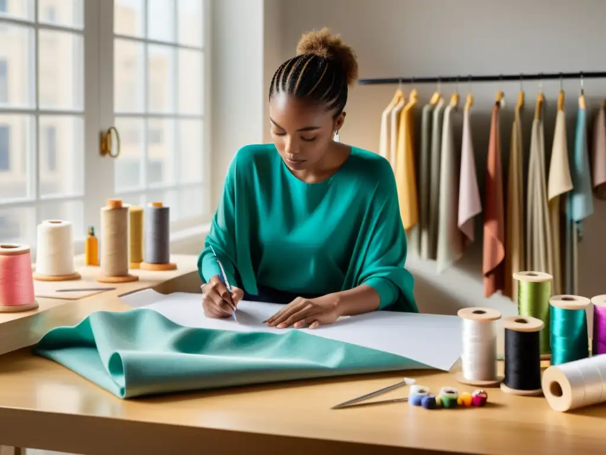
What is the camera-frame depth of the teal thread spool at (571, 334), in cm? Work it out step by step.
Edge pixels: (569, 294), (570, 361)
Real size across the view ≈ 11.3 cm
Size in pixels = √((570 - 569)² + (361 - 294)²) = 67 px
Focal length ≈ 750 px
Distance = focal length × real size / size in pixels = 750 × 11.3 / 67 = 126.5 cm
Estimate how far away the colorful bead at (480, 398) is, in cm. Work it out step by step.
Edge pixels: (479, 389), (479, 407)
Real size across the view ≈ 2.7 cm
Size in pixels = 407 - 389 = 18 px
Distance = focal length × real size / size in pixels = 750 × 2.7 / 18 = 112.5 cm
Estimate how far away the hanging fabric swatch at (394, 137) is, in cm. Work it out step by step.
Edge pixels: (403, 96), (392, 166)
Real size across the view ≈ 31.0 cm
Size in pixels = √((403 - 392)² + (166 - 96)²) = 71 px
Distance = focal length × real size / size in pixels = 750 × 31.0 / 71 = 327.5 cm
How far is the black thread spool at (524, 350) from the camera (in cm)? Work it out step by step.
Edge pixels: (522, 316), (521, 395)
Real size across the view ≈ 12.8 cm
Size in pixels = √((522 - 521)² + (395 - 316)²) = 79 px
Distance = focal length × real size / size in pixels = 750 × 12.8 / 79 = 121.5 cm
